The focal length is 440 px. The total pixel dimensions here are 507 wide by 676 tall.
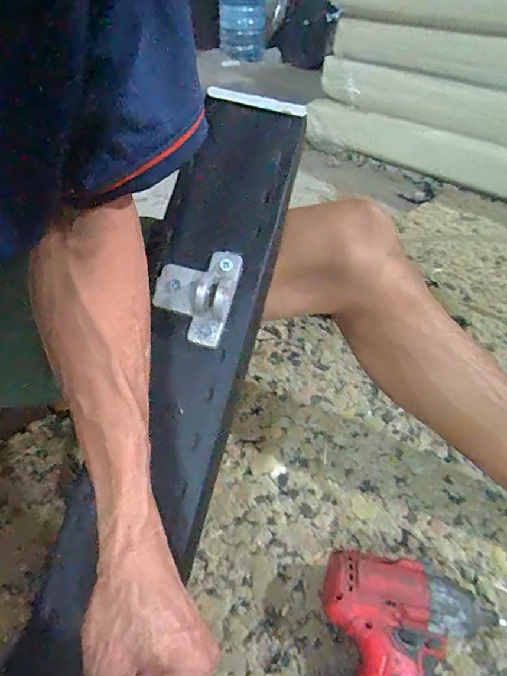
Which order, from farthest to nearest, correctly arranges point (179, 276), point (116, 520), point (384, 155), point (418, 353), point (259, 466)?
point (384, 155) → point (259, 466) → point (418, 353) → point (179, 276) → point (116, 520)

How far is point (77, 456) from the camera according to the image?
50.5 centimetres

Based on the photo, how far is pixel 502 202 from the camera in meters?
1.093

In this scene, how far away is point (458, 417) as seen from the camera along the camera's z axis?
43.1cm

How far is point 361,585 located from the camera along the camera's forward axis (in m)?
0.366

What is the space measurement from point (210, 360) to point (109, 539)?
0.150 m

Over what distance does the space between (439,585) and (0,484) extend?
1.457 ft

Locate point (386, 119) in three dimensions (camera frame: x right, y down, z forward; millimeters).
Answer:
(406, -668, 1360)

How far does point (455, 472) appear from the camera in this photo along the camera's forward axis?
520 millimetres

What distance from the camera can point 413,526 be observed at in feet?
1.541

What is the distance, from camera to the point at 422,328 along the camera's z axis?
440mm

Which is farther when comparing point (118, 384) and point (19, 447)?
point (19, 447)

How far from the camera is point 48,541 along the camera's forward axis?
43.1cm

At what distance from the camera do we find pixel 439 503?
0.488 metres

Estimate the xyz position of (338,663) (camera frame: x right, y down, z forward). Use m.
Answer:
(0.071, 0.272, 0.372)

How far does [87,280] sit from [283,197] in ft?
0.636

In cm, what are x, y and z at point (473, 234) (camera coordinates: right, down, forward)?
(46.2, -21.6, 93.3)

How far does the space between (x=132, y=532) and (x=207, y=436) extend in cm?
9.5

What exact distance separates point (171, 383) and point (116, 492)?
0.099 meters

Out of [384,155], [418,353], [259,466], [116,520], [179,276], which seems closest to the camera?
[116,520]

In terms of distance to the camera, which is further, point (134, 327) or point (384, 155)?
point (384, 155)

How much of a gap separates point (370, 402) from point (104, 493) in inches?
15.20

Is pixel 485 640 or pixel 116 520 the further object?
pixel 485 640
